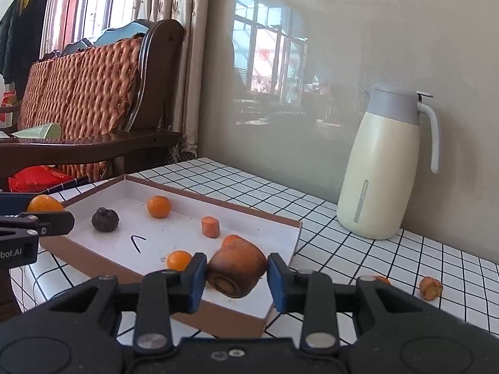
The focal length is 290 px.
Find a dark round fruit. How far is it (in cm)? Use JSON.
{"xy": [105, 219], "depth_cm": 39.5}
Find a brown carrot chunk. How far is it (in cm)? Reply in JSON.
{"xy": [238, 269], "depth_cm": 13.2}
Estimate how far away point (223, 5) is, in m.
0.707
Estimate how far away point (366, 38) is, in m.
0.509
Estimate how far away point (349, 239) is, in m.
0.469
